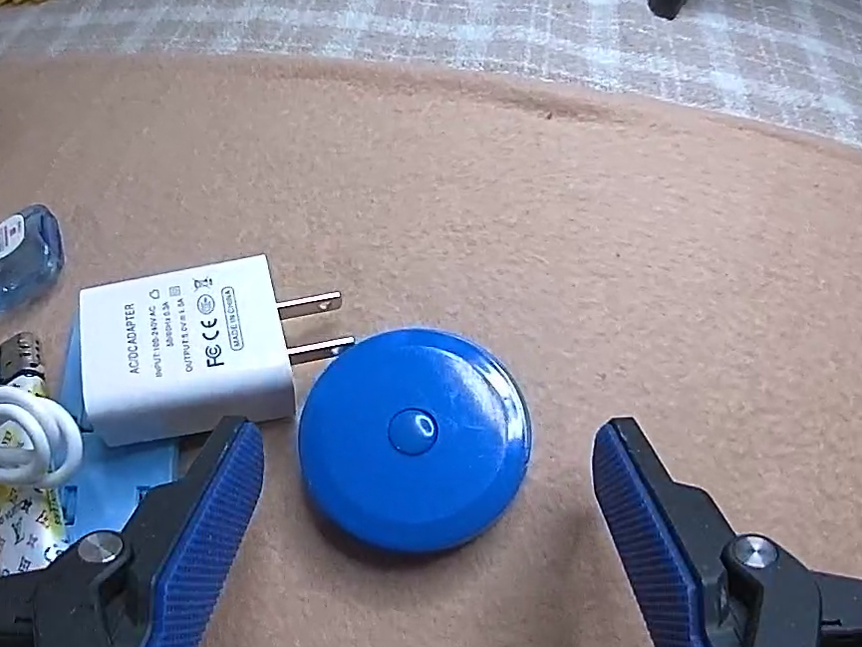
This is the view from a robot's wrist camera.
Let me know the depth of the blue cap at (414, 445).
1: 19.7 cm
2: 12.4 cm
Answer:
2
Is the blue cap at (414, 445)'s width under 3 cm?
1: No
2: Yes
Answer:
1
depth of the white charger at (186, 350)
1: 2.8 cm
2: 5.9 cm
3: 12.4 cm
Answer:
3
